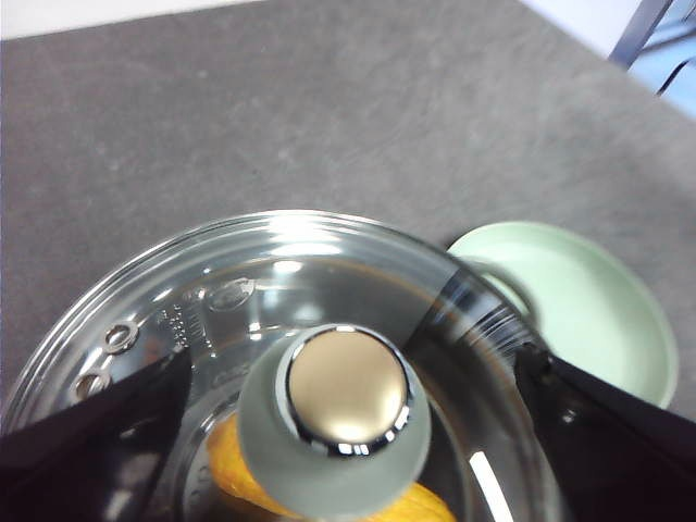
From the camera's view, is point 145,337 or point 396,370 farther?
point 145,337

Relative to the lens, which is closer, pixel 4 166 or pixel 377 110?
pixel 4 166

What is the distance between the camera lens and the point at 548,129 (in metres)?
0.60

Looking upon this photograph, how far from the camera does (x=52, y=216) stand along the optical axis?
418mm

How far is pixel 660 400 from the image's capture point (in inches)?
14.81

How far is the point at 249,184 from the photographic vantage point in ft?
1.54

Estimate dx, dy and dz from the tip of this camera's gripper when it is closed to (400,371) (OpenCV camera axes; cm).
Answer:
(1.5, 1.1, 3.7)

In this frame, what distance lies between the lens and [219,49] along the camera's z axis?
0.59 m

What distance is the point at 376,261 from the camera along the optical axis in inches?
10.98

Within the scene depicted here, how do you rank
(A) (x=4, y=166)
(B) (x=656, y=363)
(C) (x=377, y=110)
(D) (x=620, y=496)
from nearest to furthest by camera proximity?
(D) (x=620, y=496) < (B) (x=656, y=363) < (A) (x=4, y=166) < (C) (x=377, y=110)

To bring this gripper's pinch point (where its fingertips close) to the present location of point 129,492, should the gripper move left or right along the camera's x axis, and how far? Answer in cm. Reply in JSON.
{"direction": "left", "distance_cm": 4.6}

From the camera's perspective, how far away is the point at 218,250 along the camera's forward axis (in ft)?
0.86

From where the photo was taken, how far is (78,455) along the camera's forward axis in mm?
86

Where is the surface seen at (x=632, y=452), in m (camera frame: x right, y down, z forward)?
(0.049, 0.034, 0.088)

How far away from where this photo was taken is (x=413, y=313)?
0.907ft

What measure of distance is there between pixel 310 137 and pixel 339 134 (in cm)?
3.3

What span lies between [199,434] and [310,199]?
264 millimetres

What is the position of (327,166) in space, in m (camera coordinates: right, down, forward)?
(-0.029, -0.097, 0.502)

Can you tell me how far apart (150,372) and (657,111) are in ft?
2.45

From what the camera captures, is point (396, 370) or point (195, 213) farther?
point (195, 213)

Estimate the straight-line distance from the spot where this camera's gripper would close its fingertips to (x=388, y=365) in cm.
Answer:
3.9

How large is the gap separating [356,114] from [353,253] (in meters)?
0.33

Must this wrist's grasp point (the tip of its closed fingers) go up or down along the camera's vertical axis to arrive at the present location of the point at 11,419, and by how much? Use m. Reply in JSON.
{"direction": "down", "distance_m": 0.036}

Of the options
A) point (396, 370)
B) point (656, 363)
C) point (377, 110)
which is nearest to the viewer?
point (396, 370)

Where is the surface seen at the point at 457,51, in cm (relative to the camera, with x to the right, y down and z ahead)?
(13.7, -28.6, 67.4)

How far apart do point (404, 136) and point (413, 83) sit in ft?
0.34

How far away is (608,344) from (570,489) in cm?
35.8
